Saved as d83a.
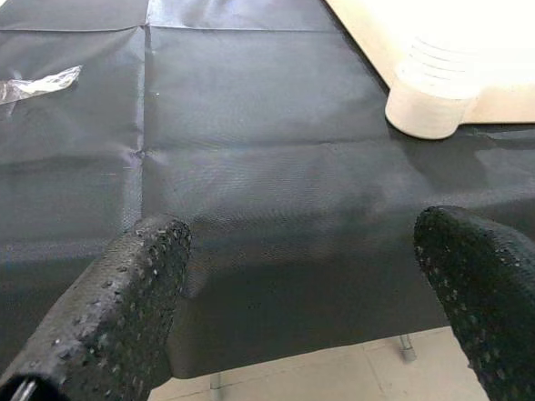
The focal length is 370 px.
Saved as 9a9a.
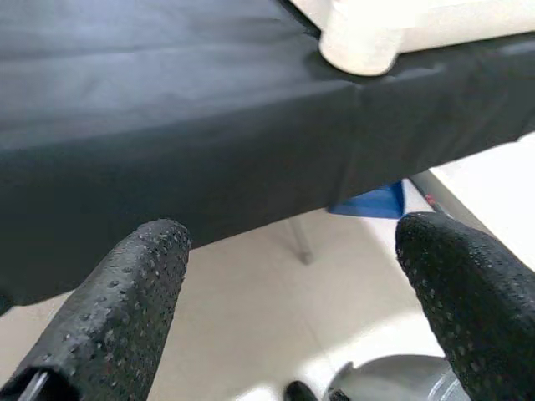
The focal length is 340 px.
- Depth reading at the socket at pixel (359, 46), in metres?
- 0.220 m.
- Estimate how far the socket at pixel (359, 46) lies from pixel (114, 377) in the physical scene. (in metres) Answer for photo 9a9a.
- 0.226 m.
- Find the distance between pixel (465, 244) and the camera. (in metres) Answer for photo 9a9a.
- 0.074 m.
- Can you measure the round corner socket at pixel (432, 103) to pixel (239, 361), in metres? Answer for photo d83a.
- 0.220 m.
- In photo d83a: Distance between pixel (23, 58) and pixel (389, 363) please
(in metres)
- 0.913 m.
